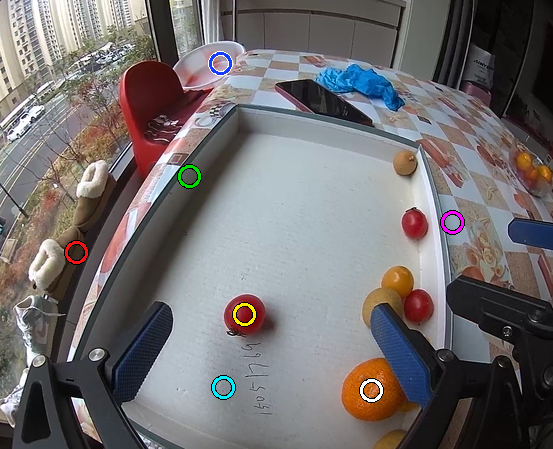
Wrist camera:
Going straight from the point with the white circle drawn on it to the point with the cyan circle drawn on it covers 8.3 centimeters.
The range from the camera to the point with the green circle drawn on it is 19.2 centimeters.
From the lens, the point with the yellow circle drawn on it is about 12.2 centimeters away.
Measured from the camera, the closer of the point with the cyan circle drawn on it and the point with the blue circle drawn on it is the point with the cyan circle drawn on it.
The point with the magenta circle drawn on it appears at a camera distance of 19.8 centimeters.
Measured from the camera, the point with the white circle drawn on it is 9.0 centimeters away.
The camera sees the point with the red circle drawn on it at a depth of 54.5 centimeters.
